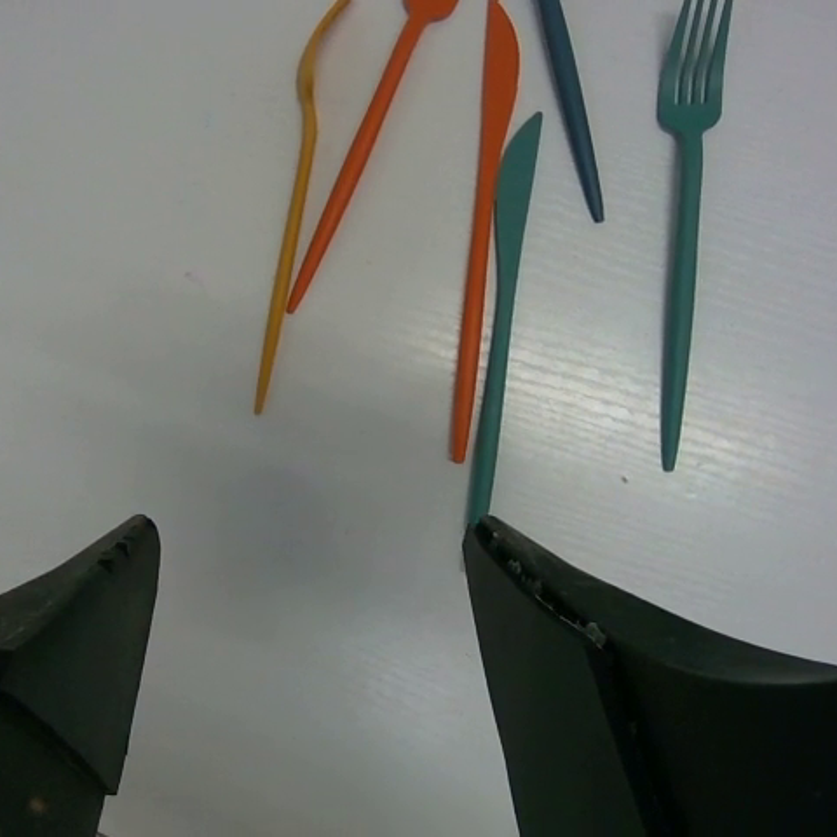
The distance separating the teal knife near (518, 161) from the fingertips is 7.7 in.
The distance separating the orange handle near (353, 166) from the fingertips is 7.3 in.
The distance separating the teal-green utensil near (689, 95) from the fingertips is 9.3 in.
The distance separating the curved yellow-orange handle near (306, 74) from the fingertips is 8.4 in.
